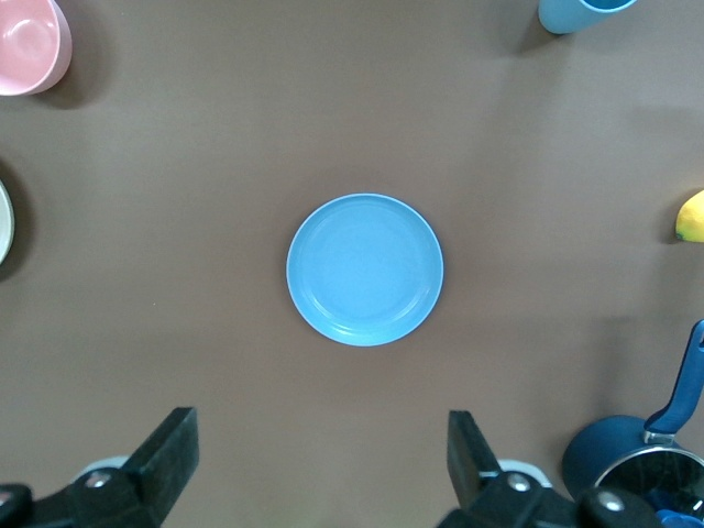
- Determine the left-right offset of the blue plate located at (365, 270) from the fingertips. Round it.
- 3 centimeters right
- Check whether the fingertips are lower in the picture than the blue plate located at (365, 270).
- yes
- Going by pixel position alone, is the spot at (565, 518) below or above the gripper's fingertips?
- below
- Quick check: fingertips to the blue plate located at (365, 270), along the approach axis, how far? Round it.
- about 39 centimeters
